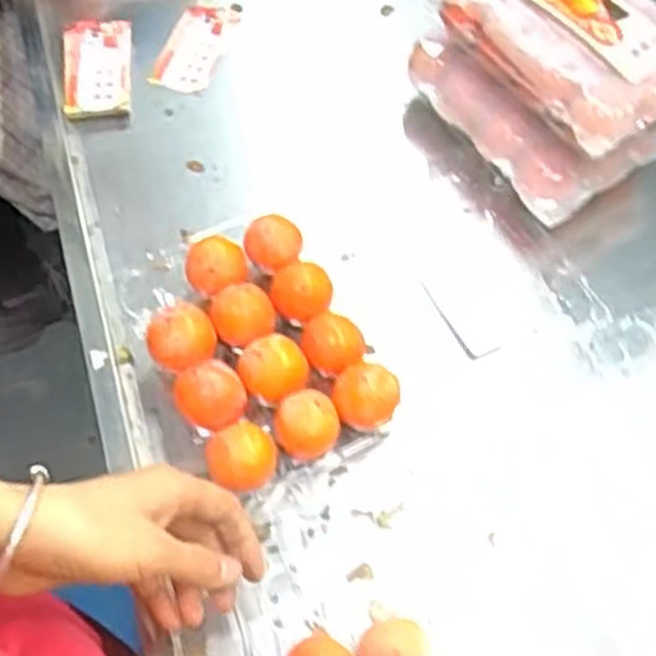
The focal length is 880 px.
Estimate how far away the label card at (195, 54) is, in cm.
76.1
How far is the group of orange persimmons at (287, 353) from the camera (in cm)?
61.3
